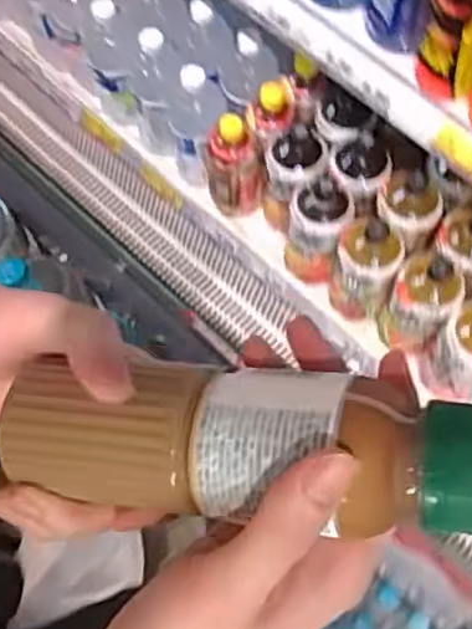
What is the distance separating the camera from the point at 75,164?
4.151ft

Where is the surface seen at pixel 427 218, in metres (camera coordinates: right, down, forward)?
(0.246, -0.124, 0.933)

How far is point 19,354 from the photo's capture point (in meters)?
0.29

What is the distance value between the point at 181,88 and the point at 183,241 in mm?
290

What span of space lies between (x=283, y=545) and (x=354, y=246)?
774mm

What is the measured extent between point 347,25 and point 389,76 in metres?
0.08

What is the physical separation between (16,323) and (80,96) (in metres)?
0.99

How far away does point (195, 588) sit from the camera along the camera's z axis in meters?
0.23

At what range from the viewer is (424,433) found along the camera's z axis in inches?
9.16

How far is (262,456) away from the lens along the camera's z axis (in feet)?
0.77

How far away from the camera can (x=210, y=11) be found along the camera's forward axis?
101.7cm

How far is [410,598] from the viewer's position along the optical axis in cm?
113.4

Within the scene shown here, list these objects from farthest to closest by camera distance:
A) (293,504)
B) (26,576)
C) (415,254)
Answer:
(415,254)
(26,576)
(293,504)

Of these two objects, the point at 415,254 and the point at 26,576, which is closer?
the point at 26,576

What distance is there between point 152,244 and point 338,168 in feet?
1.32

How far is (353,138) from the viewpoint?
98.6 cm

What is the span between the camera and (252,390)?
0.25 metres

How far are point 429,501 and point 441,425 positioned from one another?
0.92 inches

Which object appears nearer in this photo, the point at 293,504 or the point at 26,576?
the point at 293,504

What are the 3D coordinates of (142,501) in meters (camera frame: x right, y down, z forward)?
(-0.033, 0.066, 0.274)

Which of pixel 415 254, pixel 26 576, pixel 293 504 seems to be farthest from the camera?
pixel 415 254

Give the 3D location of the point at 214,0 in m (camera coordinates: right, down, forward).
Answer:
(-0.029, -0.432, 1.002)
